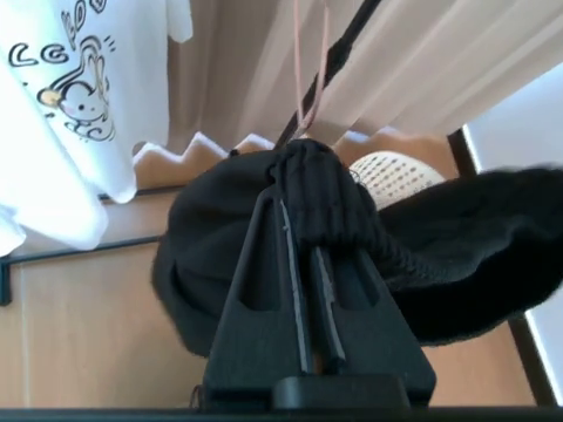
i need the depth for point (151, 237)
The estimated depth of point (151, 237) from the camera is 1230 millimeters.
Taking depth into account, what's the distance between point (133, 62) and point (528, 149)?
The distance from point (133, 62) to point (528, 149) is 1311 millimeters.
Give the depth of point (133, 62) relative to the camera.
Point (133, 62) is at a depth of 654 millimeters.
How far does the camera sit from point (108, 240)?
Point (108, 240) sits 1189 millimeters from the camera.
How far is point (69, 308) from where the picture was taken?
In this image, the depth of point (69, 308) is roughly 1101 millimeters.
